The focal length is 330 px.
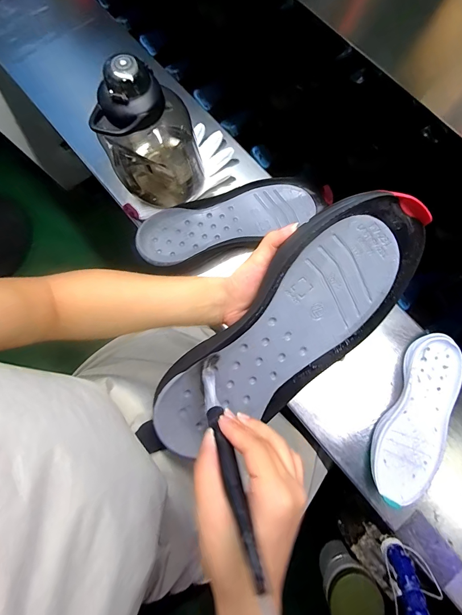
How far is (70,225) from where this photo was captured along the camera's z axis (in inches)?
56.08

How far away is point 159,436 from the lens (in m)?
0.32

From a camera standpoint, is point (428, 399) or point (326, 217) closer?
point (326, 217)

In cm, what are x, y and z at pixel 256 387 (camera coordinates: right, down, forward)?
(2.8, 7.7, 33.8)

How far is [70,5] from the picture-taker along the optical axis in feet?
2.32

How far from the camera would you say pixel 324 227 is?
0.898ft

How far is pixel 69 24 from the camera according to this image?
0.68 m

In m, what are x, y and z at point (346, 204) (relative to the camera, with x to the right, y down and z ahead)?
(0.096, -0.086, 0.258)

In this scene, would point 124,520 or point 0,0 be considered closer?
point 124,520

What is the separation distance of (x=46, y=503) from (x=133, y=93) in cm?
40.4

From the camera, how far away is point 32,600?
0.19m

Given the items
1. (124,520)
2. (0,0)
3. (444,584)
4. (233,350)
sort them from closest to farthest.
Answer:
(124,520) → (233,350) → (444,584) → (0,0)

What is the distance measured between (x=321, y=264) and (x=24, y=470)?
0.819 feet

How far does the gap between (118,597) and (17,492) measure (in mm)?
110

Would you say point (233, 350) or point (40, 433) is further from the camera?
point (233, 350)

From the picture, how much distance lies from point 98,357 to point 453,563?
549mm

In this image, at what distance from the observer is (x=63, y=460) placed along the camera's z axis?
0.751 ft

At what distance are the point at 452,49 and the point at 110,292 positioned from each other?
0.59 metres

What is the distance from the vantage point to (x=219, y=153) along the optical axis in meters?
0.57

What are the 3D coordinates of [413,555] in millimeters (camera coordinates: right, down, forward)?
(243, 322, 438)

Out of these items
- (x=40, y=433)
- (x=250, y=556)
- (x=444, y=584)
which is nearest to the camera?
(x=250, y=556)

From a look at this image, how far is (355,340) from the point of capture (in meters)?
0.32

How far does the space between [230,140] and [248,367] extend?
0.45 metres
